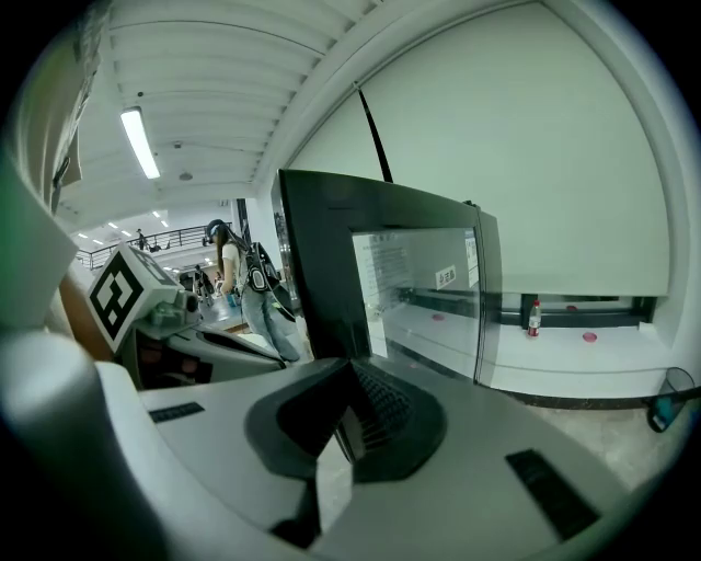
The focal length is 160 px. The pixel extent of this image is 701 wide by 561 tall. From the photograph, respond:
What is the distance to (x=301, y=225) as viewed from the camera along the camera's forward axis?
98mm

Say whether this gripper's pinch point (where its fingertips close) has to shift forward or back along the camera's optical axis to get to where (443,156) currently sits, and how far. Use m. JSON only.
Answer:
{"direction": "forward", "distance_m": 0.706}

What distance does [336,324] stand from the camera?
0.352 feet

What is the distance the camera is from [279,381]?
0.226ft

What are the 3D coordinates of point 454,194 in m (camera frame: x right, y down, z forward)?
(0.617, -0.498, 0.845)

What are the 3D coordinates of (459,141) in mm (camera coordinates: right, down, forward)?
(635, -796, 708)

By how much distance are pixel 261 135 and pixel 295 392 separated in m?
2.848

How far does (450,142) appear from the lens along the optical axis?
0.747 m

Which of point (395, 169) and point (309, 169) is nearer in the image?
point (395, 169)

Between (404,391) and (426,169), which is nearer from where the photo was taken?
(404,391)

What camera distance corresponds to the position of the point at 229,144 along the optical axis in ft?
5.207

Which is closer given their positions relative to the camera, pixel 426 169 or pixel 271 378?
pixel 271 378

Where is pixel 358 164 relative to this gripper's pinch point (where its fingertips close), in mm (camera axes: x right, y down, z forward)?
(68, -1015, 1155)

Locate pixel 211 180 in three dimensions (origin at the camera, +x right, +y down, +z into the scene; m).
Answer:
(-2.461, -1.706, 2.149)

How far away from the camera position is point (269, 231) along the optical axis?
8.670 ft

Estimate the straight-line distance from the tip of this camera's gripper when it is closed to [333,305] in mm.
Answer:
35

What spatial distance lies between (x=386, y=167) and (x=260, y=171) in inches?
96.93

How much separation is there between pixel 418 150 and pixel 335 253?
125.1cm

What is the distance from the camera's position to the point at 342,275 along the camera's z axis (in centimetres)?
10.9

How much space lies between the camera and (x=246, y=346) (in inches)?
6.10

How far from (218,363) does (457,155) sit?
1258mm

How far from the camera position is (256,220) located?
10.433 feet

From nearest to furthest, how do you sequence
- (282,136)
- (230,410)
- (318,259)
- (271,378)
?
(230,410), (271,378), (318,259), (282,136)

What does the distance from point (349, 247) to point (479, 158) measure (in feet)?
3.629

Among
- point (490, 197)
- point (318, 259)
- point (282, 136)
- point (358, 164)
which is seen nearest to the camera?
point (318, 259)

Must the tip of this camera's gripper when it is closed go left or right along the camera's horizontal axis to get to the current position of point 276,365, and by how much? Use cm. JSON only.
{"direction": "left", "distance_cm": 6.6}

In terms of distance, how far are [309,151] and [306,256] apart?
7.340ft
